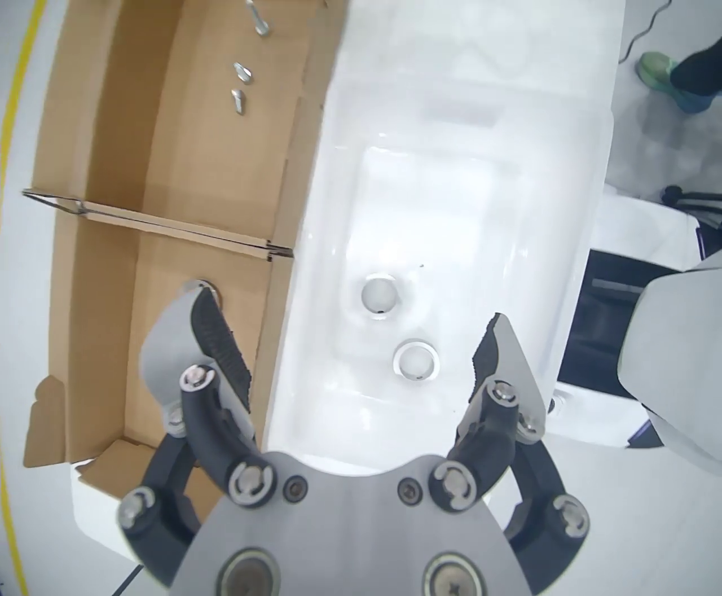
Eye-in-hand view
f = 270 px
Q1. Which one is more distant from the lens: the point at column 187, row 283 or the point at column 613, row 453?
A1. The point at column 613, row 453

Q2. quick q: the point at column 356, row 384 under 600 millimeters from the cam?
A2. Yes

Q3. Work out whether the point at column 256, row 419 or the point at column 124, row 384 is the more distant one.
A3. The point at column 124, row 384

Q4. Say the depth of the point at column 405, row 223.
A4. 282 millimeters

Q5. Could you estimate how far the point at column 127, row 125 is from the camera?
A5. 277 millimeters

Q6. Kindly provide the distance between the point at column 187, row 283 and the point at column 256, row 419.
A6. 181 millimeters

